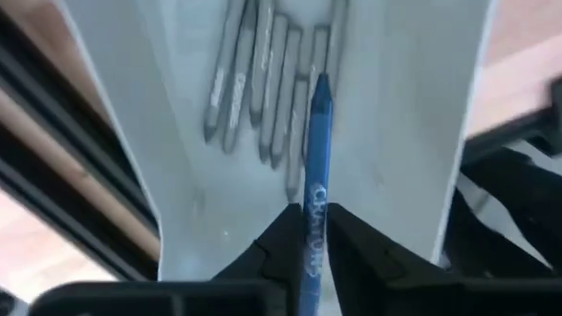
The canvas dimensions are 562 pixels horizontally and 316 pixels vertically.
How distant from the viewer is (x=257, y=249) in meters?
0.071

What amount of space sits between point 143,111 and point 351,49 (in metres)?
0.120

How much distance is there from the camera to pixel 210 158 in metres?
0.212

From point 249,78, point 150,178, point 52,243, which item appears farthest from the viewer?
point 52,243

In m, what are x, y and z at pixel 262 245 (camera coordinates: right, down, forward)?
(-0.004, 0.021, 0.073)

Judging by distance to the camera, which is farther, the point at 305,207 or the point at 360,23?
the point at 360,23

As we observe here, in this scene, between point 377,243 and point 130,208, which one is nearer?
point 377,243

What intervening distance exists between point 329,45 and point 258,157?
0.085 meters

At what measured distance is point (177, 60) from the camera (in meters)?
0.179

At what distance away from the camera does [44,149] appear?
198mm

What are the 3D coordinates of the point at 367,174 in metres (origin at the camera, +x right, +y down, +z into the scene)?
(0.063, 0.012, 0.224)

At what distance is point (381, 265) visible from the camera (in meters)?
0.062

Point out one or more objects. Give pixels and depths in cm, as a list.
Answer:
- blue crayon (318, 172): 9.5 cm

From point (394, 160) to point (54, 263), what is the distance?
289mm

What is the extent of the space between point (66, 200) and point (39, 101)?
0.073 metres

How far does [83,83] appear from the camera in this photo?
18.3cm

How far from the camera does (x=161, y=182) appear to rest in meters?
0.168

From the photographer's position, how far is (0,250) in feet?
0.815
